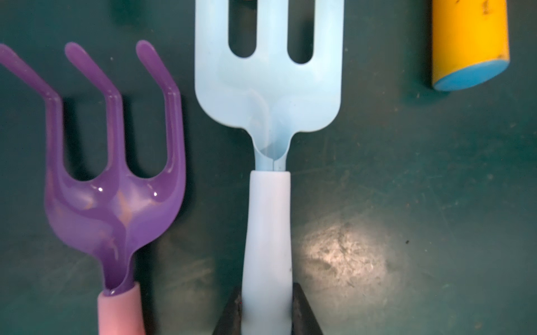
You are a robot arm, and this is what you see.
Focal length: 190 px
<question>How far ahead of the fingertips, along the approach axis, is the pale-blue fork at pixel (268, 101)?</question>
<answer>1.4in</answer>
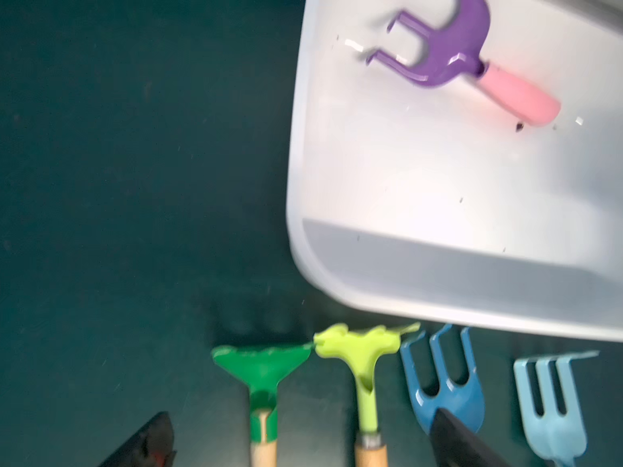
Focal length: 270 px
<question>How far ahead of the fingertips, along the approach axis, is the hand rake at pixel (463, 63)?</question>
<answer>8.7in</answer>
